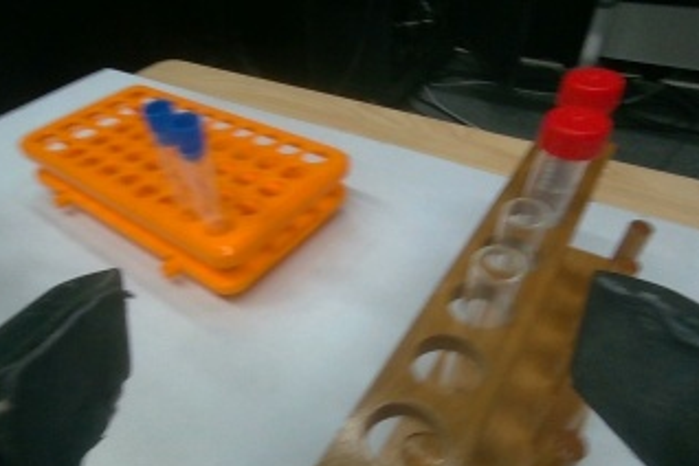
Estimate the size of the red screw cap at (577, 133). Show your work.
Physical size ≈ 2.0 cm
Edges: (544, 122), (602, 142)
Size in pixels = √((602 − 544)² + (142 − 122)²) = 61 px
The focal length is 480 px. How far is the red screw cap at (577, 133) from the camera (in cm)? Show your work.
Distance = focal length × physical size ÷ size in pixels = 480 × 2.0 ÷ 61 = 15.7 cm
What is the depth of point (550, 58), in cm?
191.2
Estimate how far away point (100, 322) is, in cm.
7.5
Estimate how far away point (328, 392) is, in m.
0.24
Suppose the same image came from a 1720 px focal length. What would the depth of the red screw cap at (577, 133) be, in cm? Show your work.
Distance = focal length × physical size ÷ size in pixels = 1720 × 2.0 ÷ 61 = 56.4 cm
